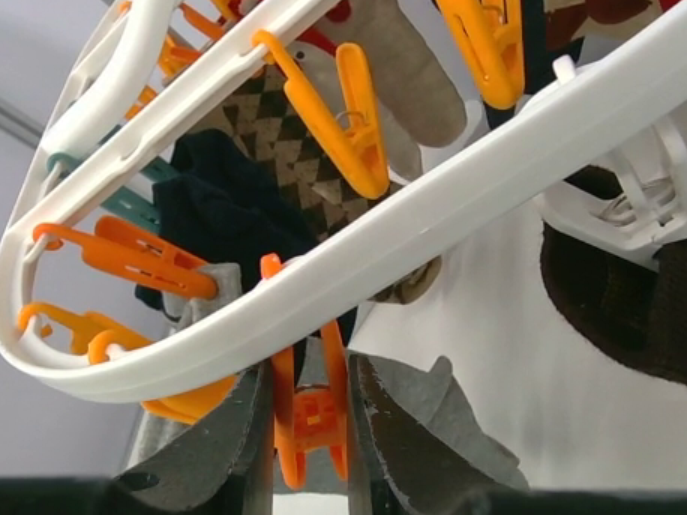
**Guess how far the spot at (x=69, y=15) is from the lens.**
Roughly 28.0 in.

**what is distance of the spot at (x=152, y=26) to the camera**
Estimated at 10.4 in.

**i need the depth for the spot at (x=32, y=53)**
Its depth is about 30.5 in.

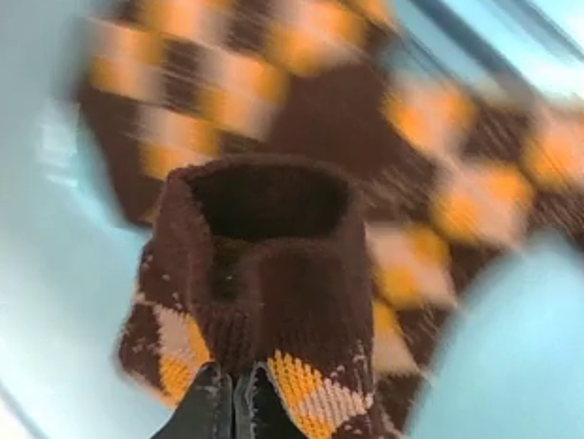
**Guess how far the spot at (x=251, y=63) is from the lens.**
Roughly 10.1 in.

**what is distance of the spot at (x=16, y=343) to the camera**
Estimated at 12.5 in.

**i need the depth for the spot at (x=449, y=32)**
Its depth is about 10.8 in.

